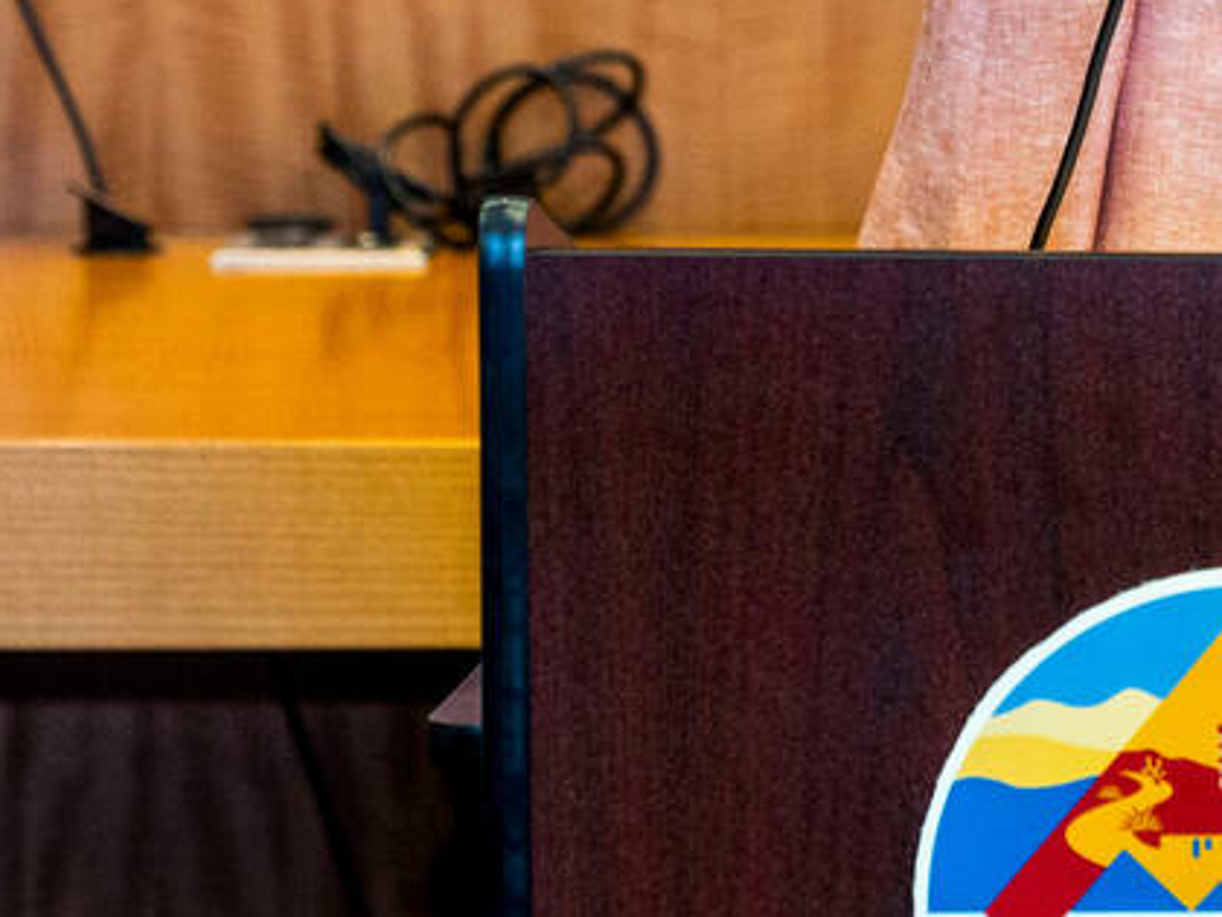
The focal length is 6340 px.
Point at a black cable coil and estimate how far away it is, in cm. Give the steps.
Location: (510, 152)
Endpoints: (350, 179), (650, 123)
Size in pixels = √((650 − 350)² + (179 − 123)²) = 305 px
True size ≈ 16.1 cm
Distance = focal length × true size / size in pixels = 6340 × 16.1 / 305 = 334.7 cm
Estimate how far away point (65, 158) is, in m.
3.377
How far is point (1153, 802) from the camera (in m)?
2.168
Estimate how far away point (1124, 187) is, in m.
2.745
